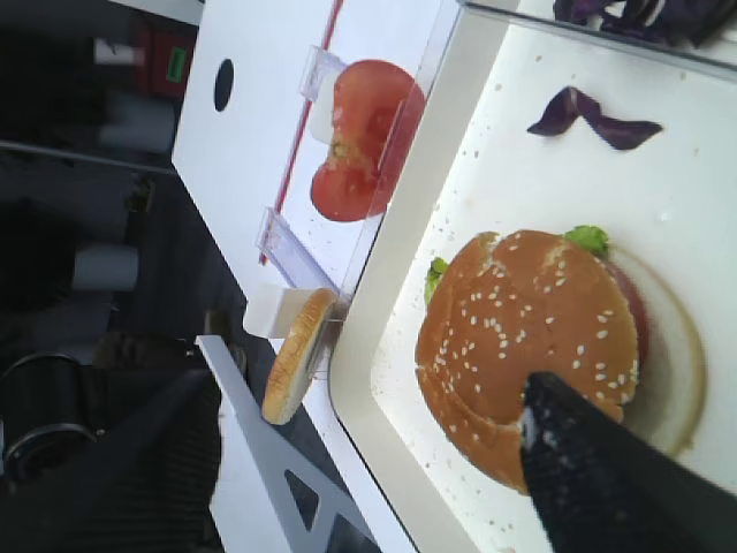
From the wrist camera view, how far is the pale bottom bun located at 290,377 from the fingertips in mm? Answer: Around 195 mm, I'd say.
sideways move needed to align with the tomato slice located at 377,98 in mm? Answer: 4 mm to the right, approximately.
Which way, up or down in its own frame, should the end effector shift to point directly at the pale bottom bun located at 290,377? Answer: You'd move down.
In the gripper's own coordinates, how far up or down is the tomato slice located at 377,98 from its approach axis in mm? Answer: Approximately 44 mm up.
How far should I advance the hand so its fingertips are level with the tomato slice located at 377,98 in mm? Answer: 207 mm more.
